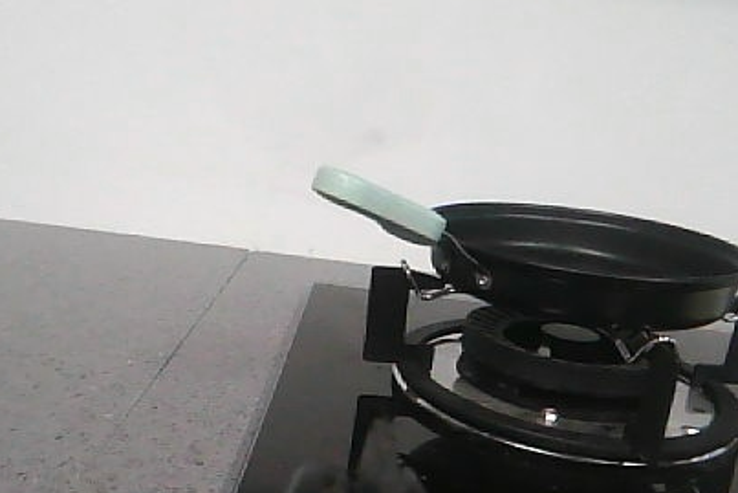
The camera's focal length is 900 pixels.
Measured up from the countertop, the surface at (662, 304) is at 8.0 cm.
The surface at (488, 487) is 0.0 cm above the countertop.
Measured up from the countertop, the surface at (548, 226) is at 8.2 cm.
